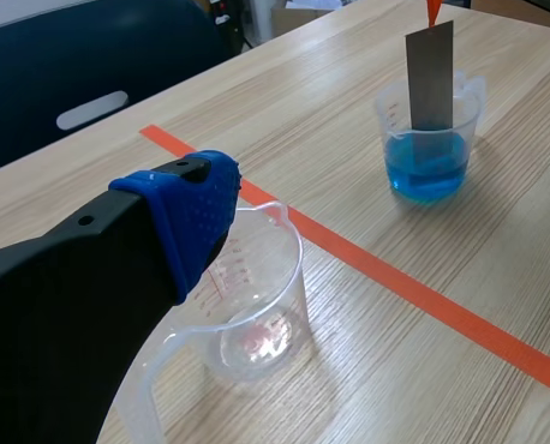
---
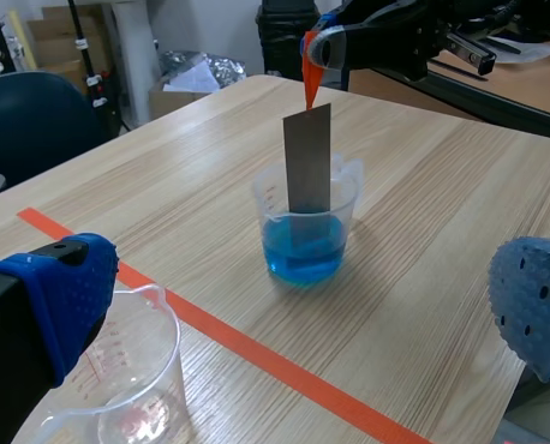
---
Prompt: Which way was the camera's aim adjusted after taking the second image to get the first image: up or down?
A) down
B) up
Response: A

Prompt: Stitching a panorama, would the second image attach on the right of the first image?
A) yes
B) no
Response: A

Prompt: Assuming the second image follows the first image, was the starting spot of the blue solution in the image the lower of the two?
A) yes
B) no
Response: B

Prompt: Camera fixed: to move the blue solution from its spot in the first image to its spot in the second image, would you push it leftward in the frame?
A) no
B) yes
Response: B

